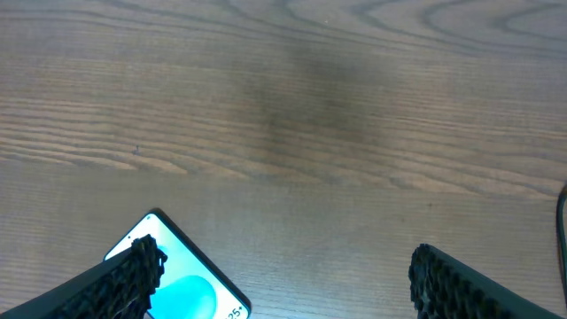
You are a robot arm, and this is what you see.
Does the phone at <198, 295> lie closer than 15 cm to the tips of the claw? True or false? False
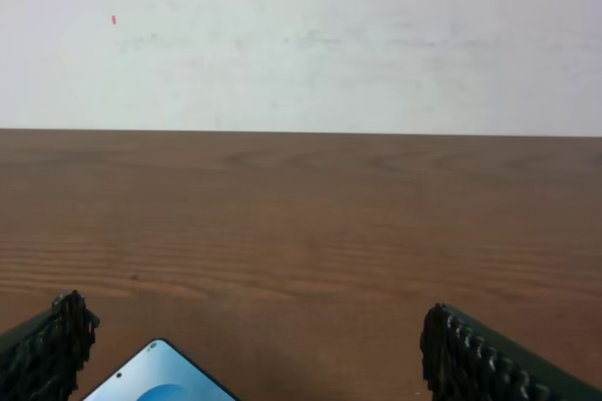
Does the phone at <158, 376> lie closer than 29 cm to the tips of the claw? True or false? True
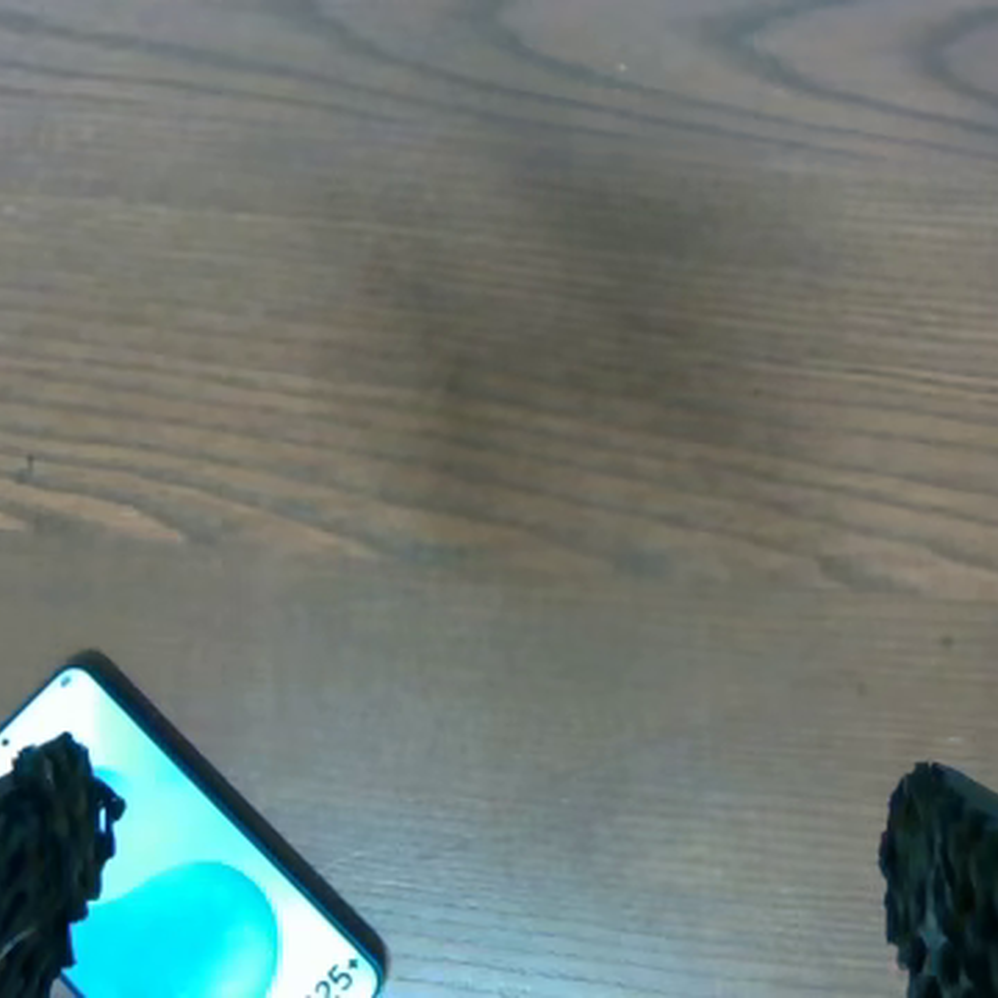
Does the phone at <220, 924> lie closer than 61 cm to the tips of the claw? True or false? True
